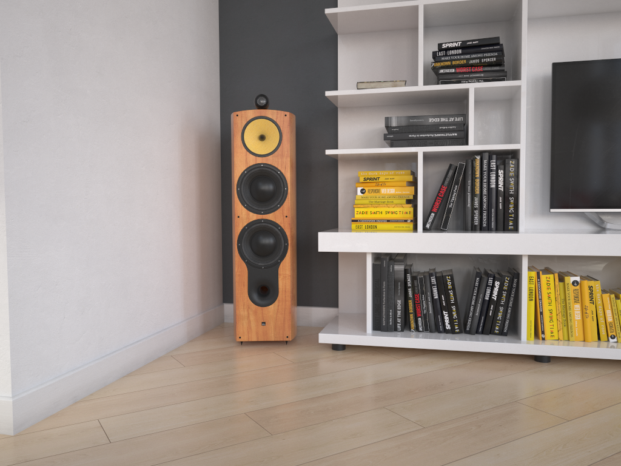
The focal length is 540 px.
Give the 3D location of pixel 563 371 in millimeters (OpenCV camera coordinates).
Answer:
(921, 504, 1957)

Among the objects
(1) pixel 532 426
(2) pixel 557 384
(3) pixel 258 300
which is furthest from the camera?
(3) pixel 258 300

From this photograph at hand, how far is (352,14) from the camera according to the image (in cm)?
233

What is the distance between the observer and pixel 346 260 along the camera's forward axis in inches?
104

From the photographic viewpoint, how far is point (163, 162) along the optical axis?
2224 mm

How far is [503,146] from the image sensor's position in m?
2.16

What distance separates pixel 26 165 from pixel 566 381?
6.03ft

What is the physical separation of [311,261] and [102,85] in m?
1.31

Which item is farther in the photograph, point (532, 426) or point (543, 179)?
point (543, 179)

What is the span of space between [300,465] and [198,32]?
6.63 feet

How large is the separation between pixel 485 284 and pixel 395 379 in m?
0.59

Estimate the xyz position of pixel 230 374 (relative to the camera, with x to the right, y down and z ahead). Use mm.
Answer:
(-290, 511, 1942)

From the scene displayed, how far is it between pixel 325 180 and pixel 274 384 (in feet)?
3.80

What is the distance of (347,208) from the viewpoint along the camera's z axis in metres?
2.63

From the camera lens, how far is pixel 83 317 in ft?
5.69

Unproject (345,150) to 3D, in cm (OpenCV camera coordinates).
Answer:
(15, -36, 232)

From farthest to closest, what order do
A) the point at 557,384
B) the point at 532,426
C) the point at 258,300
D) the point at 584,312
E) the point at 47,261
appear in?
the point at 258,300, the point at 584,312, the point at 557,384, the point at 47,261, the point at 532,426

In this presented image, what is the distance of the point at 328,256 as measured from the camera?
8.82ft

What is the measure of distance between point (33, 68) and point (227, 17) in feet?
4.71

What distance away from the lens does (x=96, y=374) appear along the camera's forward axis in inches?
70.1

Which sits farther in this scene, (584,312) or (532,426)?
(584,312)

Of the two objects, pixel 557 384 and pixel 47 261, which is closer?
pixel 47 261

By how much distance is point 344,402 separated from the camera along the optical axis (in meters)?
1.66
